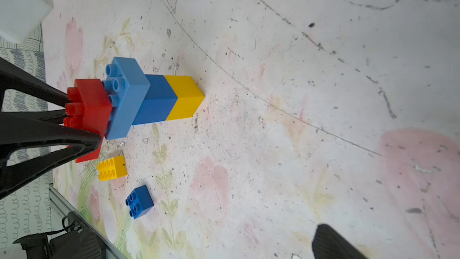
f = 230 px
The small yellow block at <190, 96>: nearer than 8 cm to the end effector's fingertips? Answer: No
